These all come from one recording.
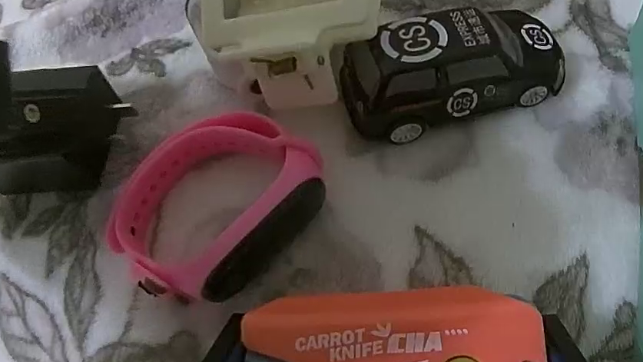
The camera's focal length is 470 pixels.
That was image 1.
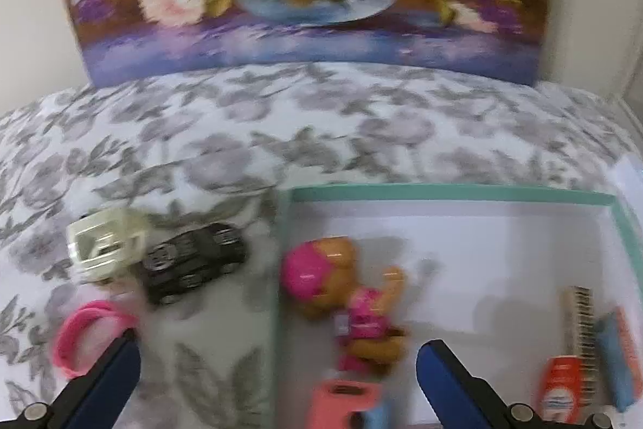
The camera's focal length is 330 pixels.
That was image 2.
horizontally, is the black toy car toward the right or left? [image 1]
Right

